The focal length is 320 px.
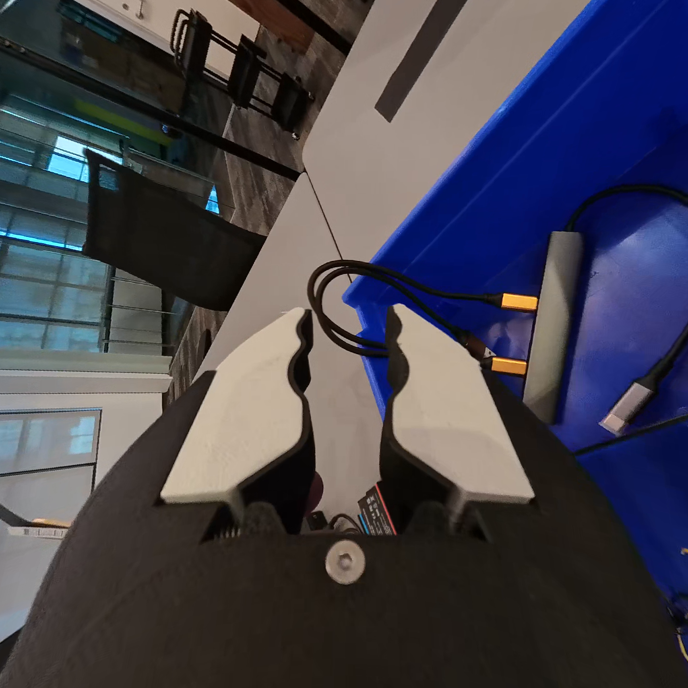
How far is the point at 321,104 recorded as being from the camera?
1910 mm

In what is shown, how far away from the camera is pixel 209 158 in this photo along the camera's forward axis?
4.062 metres

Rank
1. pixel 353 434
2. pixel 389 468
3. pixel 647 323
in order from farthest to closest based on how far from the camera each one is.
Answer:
pixel 353 434
pixel 647 323
pixel 389 468

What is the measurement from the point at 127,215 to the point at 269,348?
0.974 meters

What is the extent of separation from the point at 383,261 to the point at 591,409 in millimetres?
156

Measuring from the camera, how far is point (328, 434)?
0.420 meters

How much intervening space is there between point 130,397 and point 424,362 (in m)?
5.427

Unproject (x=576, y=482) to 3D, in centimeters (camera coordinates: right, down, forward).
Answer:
(4.6, 2.7, 6.4)

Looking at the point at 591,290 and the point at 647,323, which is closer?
the point at 647,323

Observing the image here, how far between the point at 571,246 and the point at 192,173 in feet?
14.244

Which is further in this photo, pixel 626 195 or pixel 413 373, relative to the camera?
pixel 626 195

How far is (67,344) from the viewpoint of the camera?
441.7cm

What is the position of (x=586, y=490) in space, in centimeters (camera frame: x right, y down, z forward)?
(4.7, 2.8, 6.2)

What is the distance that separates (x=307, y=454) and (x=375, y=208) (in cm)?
35.7

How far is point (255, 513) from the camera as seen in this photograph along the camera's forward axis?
0.194 ft

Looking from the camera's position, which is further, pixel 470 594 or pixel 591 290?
pixel 591 290

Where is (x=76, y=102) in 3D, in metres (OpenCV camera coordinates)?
(-3.316, -3.000, 4.016)

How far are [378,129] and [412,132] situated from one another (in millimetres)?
66

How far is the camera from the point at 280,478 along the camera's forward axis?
6.9 centimetres

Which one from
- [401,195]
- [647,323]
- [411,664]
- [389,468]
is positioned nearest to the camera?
[411,664]

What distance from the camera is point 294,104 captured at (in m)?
1.945

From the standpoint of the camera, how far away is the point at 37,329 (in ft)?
14.175

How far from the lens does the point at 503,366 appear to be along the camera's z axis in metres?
0.210
